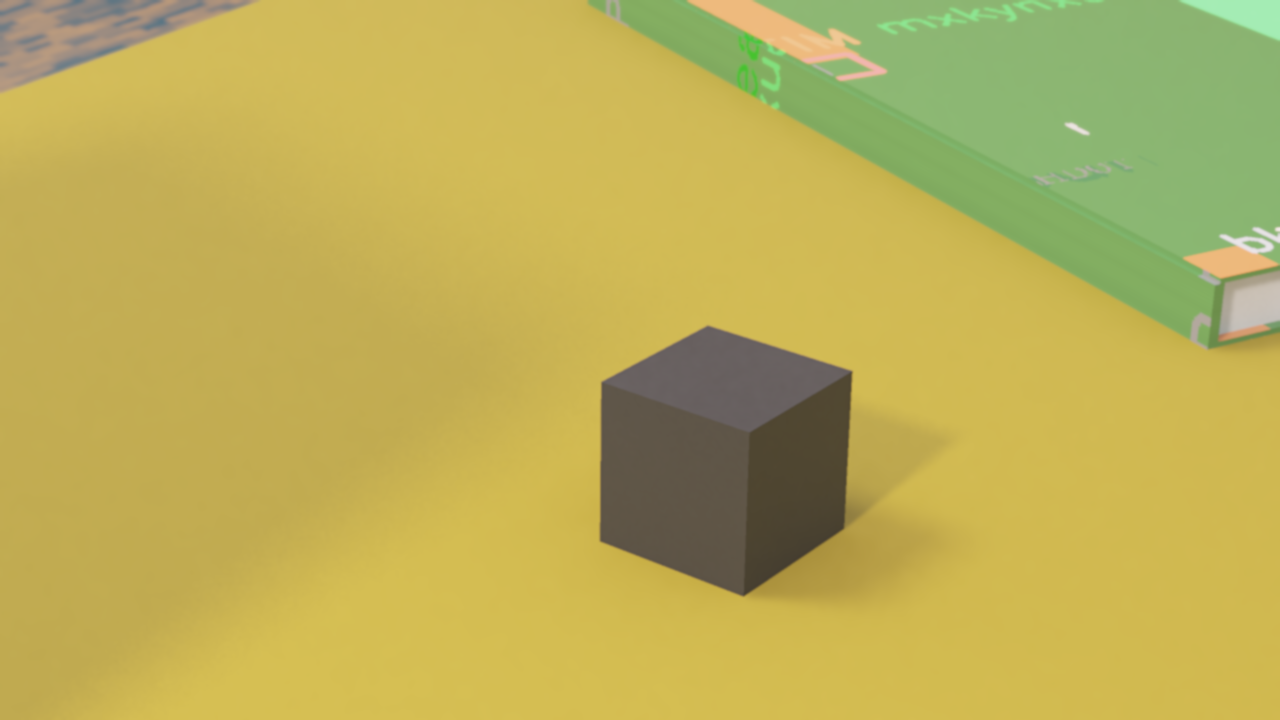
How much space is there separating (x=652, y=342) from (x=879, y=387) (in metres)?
0.037

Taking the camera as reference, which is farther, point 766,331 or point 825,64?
point 825,64

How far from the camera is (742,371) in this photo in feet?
1.070

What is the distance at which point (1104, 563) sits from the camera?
329mm

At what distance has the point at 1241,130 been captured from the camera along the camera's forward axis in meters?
0.448

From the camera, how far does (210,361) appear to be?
1.253ft

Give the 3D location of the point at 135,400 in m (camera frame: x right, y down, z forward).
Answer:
(-0.073, 0.006, 0.369)

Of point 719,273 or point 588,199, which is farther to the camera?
point 588,199

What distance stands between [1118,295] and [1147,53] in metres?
0.096

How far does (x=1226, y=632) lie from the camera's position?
1.028ft

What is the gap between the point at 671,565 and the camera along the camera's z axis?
32.5cm

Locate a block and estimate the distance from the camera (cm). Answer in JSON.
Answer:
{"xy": [724, 458], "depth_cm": 31.4}

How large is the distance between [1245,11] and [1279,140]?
79mm

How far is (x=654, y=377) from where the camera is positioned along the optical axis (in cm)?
32.4

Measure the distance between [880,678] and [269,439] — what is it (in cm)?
10.2

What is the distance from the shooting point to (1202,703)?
0.979ft

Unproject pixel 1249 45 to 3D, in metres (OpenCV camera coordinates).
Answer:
(0.119, -0.061, 0.494)

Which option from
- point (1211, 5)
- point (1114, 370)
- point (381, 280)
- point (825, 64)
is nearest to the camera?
point (1114, 370)
